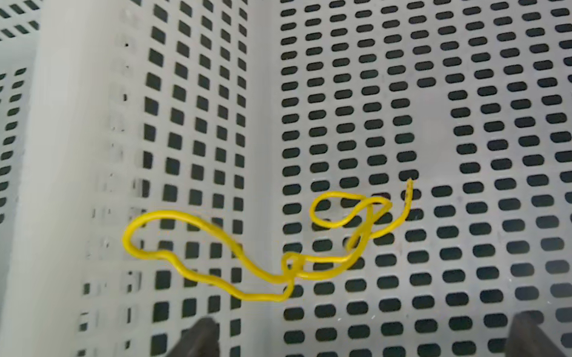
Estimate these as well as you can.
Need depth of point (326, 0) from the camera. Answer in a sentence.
The estimated depth of point (326, 0) from the camera is 9.5 inches.
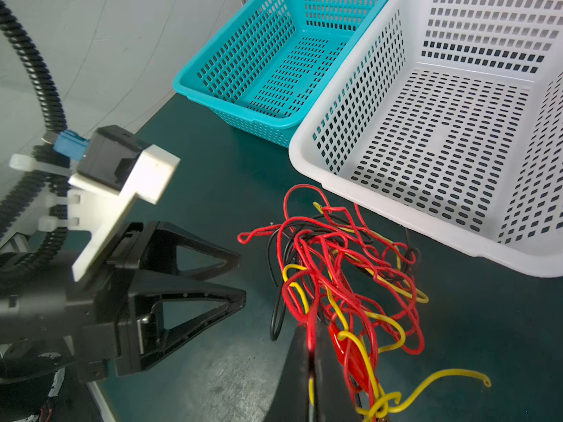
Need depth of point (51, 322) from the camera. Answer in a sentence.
The estimated depth of point (51, 322) from the camera is 6.8 inches.
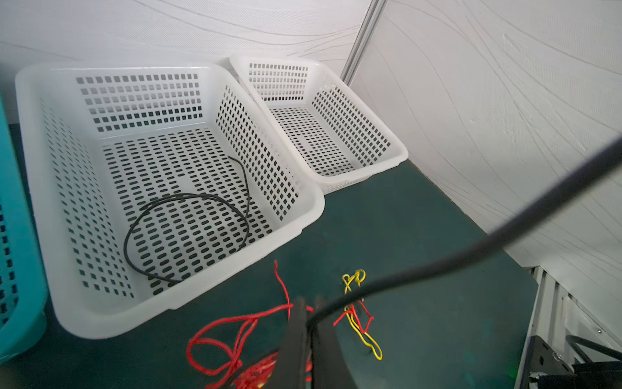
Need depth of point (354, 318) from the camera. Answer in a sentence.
The estimated depth of point (354, 318) from the camera is 12.6 inches.
